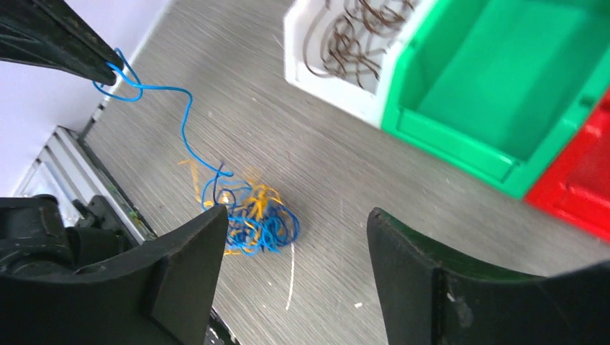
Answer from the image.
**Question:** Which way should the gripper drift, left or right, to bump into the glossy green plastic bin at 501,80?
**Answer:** Right

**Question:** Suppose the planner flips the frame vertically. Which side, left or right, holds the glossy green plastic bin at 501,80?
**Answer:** Right

